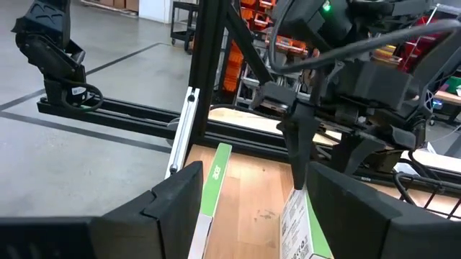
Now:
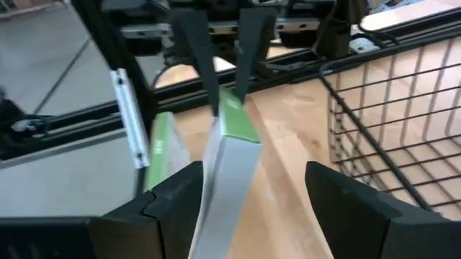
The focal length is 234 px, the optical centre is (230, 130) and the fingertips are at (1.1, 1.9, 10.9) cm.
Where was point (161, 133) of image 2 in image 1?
[220, 162]
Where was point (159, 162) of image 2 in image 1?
[215, 188]
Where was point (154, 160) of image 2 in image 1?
[209, 183]
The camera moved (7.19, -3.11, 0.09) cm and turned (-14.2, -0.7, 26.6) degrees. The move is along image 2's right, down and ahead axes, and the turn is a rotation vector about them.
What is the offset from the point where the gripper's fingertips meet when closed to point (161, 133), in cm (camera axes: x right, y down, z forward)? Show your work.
In image 1: (220, 162)
Lens distortion: small
Corrected for the turn = (220, 162) rotated by (14.2, 0.7, -26.6) degrees = (225, 106)
Parallax in x = 225 − 161 = 64 px
Pixels from centre = 225 − 230 = -5 px
Depth = (focal length × move right − pixels from centre × move ahead) / parallax = (234 × 7.19 − (-5) × 0.09) / 64 = (1682.46 − (-0.45)) / 64 = 1682.91 / 64 = 26.3 cm
Right of the camera = (x − centre x) × depth / focal length = (161 − 230) × 26.3 / 234 = -7.8 cm
Down from the camera = (y − centre y) × depth / focal length = (133 − 130) × 26.3 / 234 = 0.3 cm
From the fingertips = (right, down, depth) − fingertips = (-7.8, 0.3, 26.3) − (1.1, 1.9, 10.9) = (-8.9, -1.6, 15.4) cm
Is that point where the fingertips would close? no
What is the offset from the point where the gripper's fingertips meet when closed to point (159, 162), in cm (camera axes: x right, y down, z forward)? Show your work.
In image 1: (215, 188)
Lens distortion: small
Corrected for the turn = (215, 188) rotated by (14.2, 0.7, -26.6) degrees = (232, 131)
Parallax in x = 232 − 159 = 73 px
Pixels from centre = 232 − 230 = 2 px
Depth = (focal length × move right − pixels from centre × move ahead) / parallax = (234 × 7.19 − 2 × 0.09) / 73 = (1682.46 − 0.18) / 73 = 1682.28 / 73 = 23.0 cm
Right of the camera = (x − centre x) × depth / focal length = (159 − 230) × 23.0 / 234 = -7.0 cm
Down from the camera = (y − centre y) × depth / focal length = (162 − 130) × 23.0 / 234 = 3.1 cm
From the fingertips = (right, down, depth) − fingertips = (-7.0, 3.1, 23.0) − (1.1, 1.9, 10.9) = (-8.1, 1.2, 12.1) cm
Is that point where the fingertips would close? no
